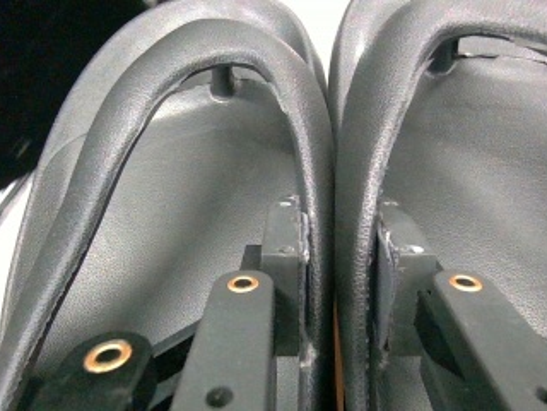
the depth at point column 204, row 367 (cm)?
5.5
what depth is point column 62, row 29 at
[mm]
1090
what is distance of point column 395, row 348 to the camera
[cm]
7.8
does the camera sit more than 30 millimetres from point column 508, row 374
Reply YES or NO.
YES
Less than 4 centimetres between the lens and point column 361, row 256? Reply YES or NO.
NO
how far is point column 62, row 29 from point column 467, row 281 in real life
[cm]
130.5
